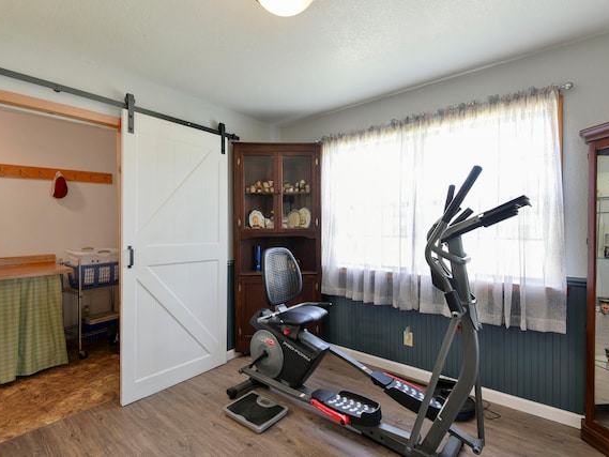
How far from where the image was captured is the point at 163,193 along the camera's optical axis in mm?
2491

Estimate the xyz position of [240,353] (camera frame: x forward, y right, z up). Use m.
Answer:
(3.13, -0.68, -1.32)

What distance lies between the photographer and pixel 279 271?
2409 mm

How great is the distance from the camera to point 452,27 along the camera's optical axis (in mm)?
1827

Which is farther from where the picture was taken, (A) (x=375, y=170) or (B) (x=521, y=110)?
(A) (x=375, y=170)

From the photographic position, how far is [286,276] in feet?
7.98

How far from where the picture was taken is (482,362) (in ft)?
7.73

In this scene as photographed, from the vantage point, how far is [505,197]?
2.21 metres

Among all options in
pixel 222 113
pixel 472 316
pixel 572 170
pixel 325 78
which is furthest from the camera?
pixel 222 113

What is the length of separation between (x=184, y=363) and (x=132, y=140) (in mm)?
1930

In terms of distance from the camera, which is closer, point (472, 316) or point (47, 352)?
point (472, 316)

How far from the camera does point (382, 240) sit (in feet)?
9.17

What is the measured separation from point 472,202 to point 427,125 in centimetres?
76

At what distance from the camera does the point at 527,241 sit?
2148 mm

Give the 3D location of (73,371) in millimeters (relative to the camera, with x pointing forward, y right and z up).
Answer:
(2766, -2188, -1356)

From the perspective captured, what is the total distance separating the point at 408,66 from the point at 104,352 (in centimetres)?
406

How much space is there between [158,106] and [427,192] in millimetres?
2398

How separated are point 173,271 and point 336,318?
5.63ft

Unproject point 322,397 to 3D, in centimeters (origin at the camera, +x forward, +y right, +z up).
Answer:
(204, 12, -115)

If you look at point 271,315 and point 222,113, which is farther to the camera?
point 222,113

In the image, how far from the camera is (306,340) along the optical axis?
2.19m

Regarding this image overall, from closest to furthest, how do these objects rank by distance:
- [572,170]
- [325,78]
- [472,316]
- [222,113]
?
[472,316] < [572,170] < [325,78] < [222,113]

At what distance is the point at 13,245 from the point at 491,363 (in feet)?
15.4
